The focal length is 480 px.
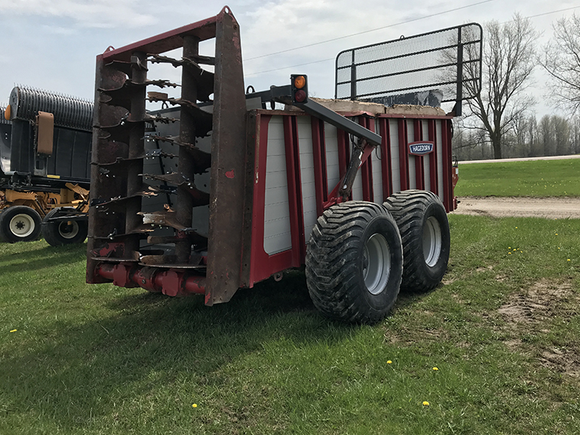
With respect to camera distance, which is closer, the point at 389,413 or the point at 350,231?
the point at 389,413

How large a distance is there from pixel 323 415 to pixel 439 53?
610 cm

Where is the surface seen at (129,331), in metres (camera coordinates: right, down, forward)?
(-1.53, 1.08, 4.56)

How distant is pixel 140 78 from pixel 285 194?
1.66 meters

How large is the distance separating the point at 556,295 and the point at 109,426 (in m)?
4.29

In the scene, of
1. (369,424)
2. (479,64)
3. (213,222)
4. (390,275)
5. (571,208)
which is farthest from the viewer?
(571,208)

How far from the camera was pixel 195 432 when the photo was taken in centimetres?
282

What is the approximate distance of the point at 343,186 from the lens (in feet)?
15.5

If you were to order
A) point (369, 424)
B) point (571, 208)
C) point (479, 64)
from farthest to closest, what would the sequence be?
point (571, 208) → point (479, 64) → point (369, 424)

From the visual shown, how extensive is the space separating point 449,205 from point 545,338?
135 inches

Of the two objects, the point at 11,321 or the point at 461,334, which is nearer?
the point at 461,334

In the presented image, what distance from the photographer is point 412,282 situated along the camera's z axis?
5.06m

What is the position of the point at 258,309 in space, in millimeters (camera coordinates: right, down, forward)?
(-324, 941, 4909)

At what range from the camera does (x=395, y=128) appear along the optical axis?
18.8 ft

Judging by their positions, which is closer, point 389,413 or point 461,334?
point 389,413

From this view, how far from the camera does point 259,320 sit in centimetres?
455

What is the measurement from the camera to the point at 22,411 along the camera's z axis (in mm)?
3125

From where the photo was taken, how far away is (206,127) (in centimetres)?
418

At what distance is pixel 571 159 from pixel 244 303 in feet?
88.8

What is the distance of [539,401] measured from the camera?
9.66 feet

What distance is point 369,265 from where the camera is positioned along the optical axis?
179 inches

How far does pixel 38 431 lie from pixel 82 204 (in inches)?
345

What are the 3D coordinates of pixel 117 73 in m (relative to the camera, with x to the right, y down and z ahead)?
(-1.69, -1.41, 4.72)
